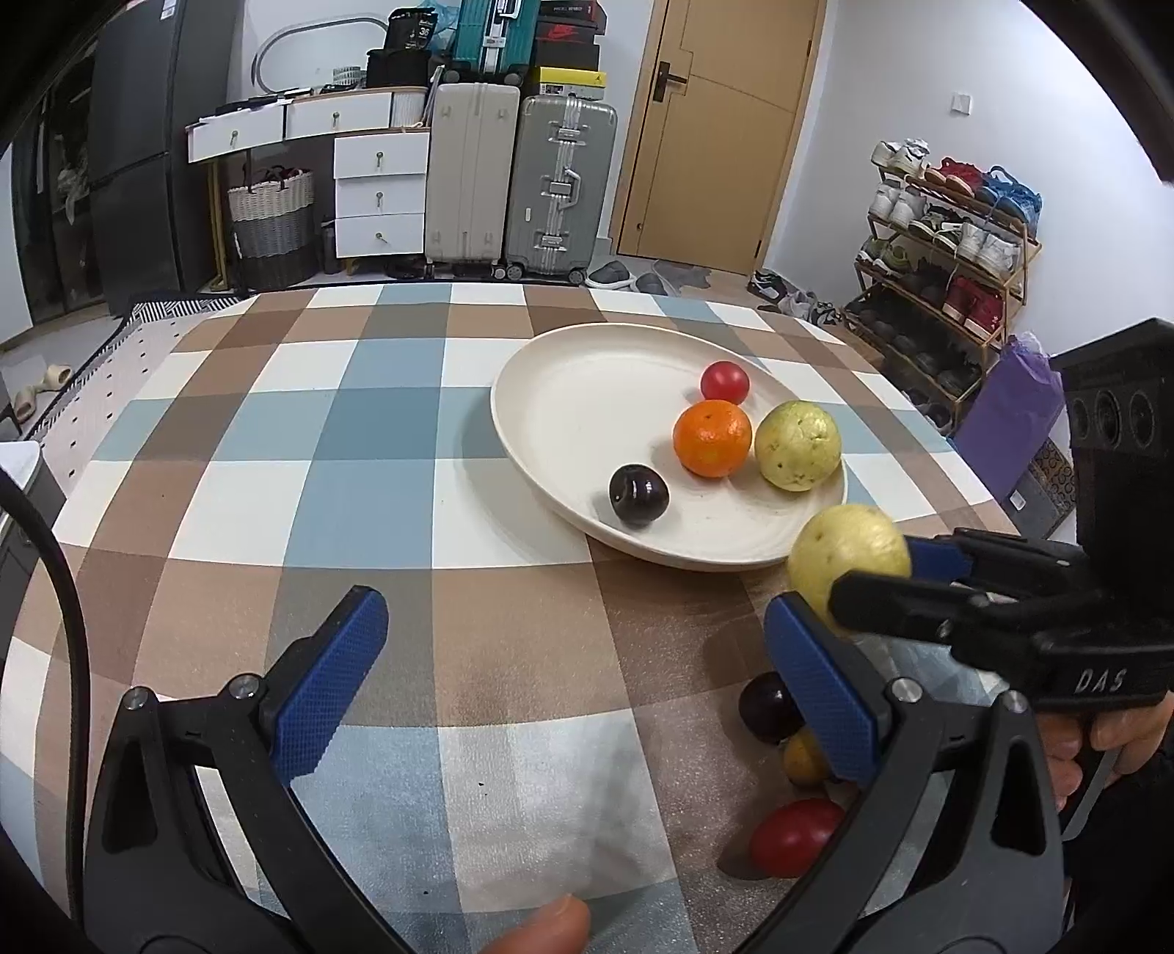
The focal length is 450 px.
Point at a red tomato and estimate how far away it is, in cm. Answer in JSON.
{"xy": [723, 382], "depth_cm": 26.6}
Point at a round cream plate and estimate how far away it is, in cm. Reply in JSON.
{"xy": [585, 402], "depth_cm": 26.1}
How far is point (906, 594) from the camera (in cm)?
10.2
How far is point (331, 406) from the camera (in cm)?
23.1
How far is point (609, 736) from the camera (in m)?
0.130
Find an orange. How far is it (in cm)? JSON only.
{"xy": [711, 435], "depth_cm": 20.9}
